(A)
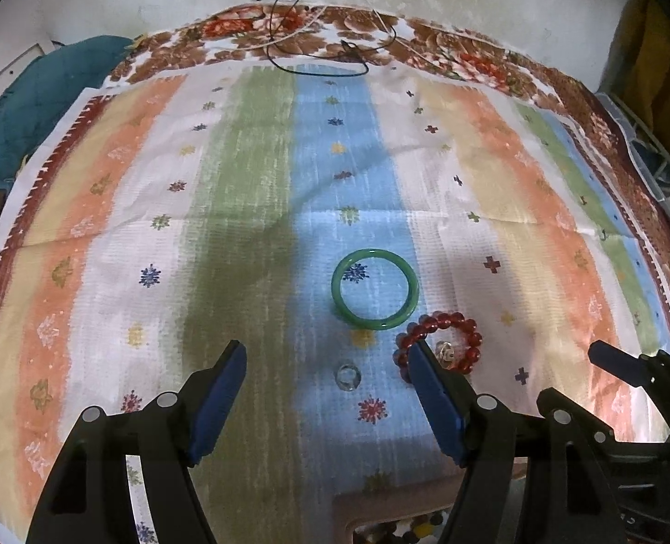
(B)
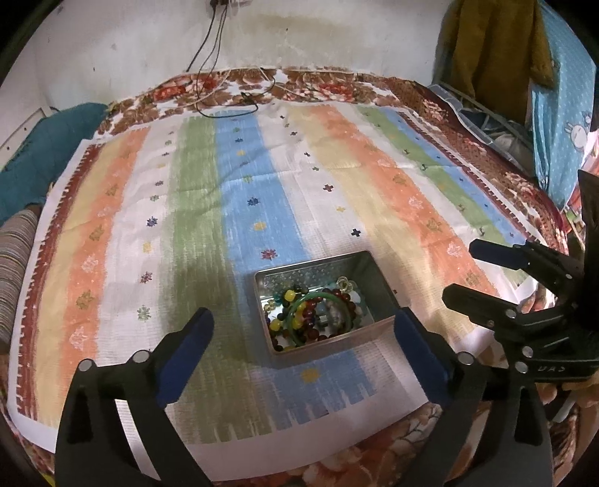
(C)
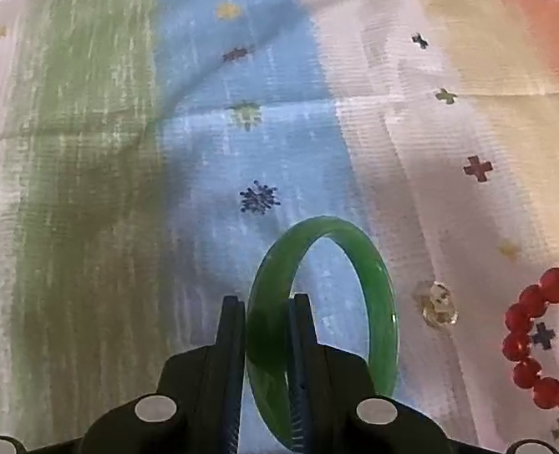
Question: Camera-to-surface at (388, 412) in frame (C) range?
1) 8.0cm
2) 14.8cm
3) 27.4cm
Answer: 1

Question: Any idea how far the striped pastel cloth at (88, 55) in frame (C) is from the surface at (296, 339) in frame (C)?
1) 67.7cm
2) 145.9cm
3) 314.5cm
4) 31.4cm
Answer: 4

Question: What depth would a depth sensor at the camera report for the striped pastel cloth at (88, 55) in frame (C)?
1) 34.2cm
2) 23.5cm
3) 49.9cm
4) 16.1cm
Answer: 1

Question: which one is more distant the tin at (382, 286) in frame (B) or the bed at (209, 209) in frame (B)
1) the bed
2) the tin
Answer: 1

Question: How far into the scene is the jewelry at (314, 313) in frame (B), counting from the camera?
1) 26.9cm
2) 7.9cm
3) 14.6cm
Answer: 1

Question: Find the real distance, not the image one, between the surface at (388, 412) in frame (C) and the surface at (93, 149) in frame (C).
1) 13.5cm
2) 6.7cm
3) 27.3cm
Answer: 3

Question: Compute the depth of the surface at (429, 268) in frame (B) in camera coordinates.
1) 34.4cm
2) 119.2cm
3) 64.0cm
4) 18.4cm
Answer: 1

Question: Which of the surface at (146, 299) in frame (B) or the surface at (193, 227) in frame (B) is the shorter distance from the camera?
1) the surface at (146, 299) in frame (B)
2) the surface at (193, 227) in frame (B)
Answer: 1

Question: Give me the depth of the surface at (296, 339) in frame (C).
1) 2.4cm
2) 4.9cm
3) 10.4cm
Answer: 3

